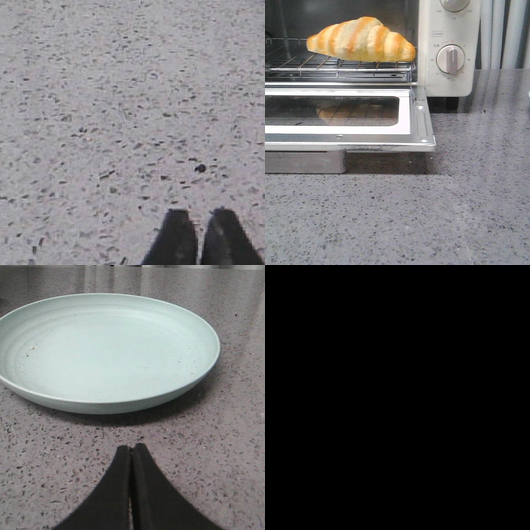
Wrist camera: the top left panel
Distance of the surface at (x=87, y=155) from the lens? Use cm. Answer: 20.3 centimetres
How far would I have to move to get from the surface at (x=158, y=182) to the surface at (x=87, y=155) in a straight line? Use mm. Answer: 28 millimetres
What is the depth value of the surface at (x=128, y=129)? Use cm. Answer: 21.3 centimetres
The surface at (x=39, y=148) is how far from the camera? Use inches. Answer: 8.2 inches
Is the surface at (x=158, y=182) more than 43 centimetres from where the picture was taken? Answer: no
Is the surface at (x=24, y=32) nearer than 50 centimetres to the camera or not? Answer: yes
